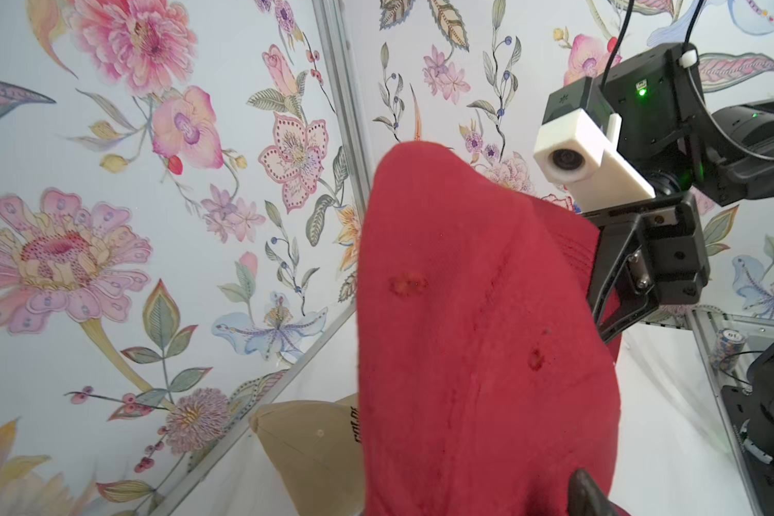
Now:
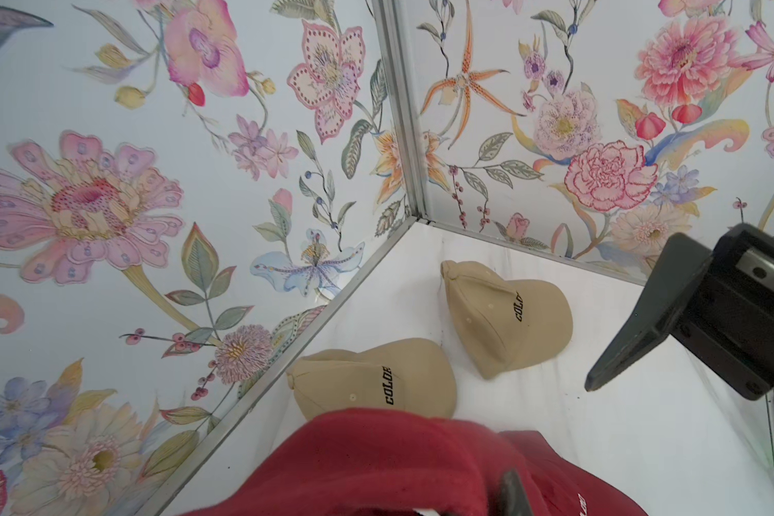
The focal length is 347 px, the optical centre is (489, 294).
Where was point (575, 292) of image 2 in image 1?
hidden
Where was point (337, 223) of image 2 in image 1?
[301, 288]
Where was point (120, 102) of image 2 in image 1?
[104, 166]
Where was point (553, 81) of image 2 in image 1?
[491, 152]
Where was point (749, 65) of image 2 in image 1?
hidden
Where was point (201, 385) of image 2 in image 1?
[147, 455]
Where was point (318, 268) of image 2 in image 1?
[281, 331]
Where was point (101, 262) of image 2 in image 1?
[60, 313]
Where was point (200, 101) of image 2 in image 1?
[177, 170]
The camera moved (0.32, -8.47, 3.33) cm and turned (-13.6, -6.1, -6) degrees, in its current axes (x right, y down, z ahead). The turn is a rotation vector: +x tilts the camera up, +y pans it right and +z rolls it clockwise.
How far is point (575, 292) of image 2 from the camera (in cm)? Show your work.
Same point in image 1: hidden, so can't triangulate
Estimated depth ≈ 66.7 cm
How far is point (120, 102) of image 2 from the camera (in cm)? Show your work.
Same point in image 1: (104, 166)
Lens distortion: small, but non-square pixels can throw off triangulation
Estimated depth ≈ 34.3 cm
